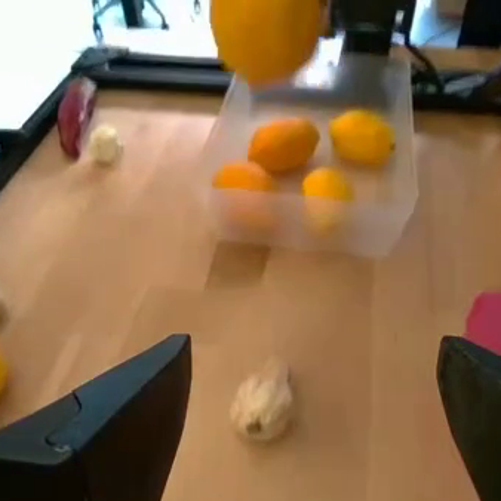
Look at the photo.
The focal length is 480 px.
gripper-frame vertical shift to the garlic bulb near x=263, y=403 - down by 12 centimetres
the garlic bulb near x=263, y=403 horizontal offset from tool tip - left by 2 centimetres
